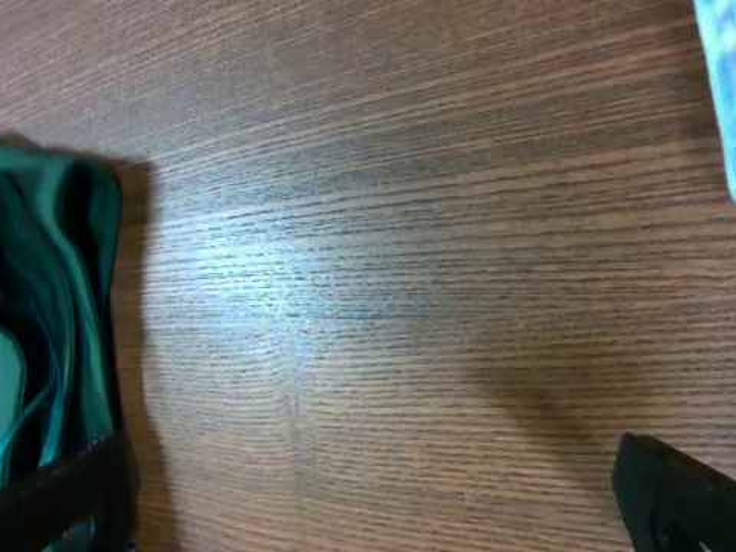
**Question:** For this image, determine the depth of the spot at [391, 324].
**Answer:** Roughly 15.0cm

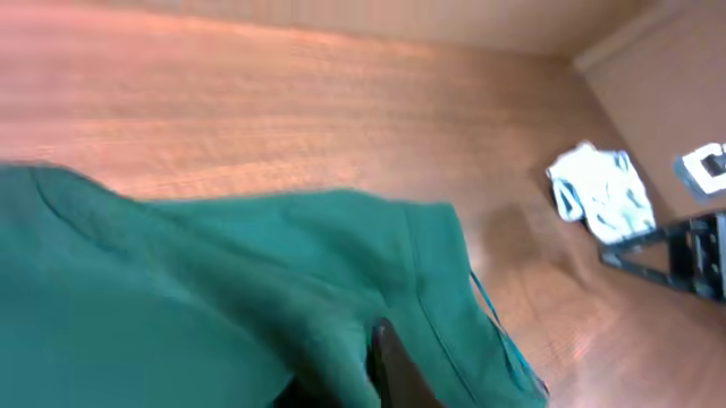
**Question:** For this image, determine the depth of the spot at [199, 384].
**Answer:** Roughly 18.9cm

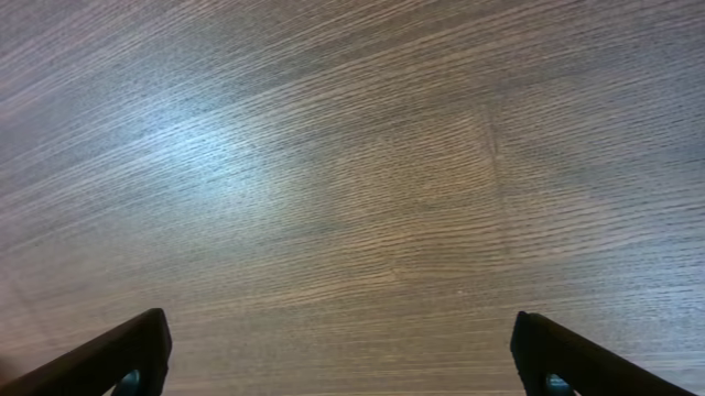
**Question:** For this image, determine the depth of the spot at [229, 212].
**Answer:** Roughly 25.9cm

